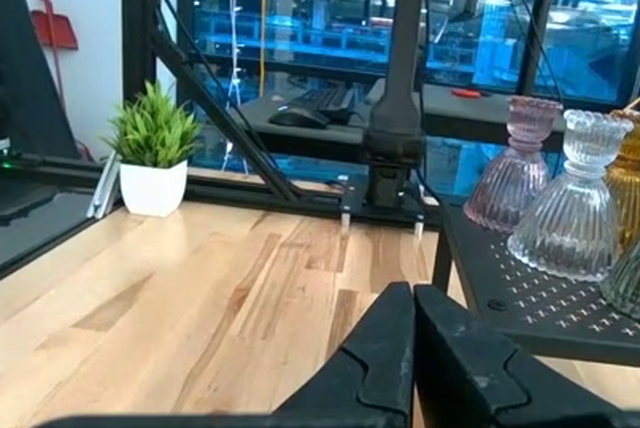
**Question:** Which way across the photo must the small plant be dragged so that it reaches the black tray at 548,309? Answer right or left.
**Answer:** Right

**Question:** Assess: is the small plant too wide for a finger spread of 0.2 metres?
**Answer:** No

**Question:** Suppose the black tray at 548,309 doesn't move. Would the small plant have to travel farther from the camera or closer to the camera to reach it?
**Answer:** Closer

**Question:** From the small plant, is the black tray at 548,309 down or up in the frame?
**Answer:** Down

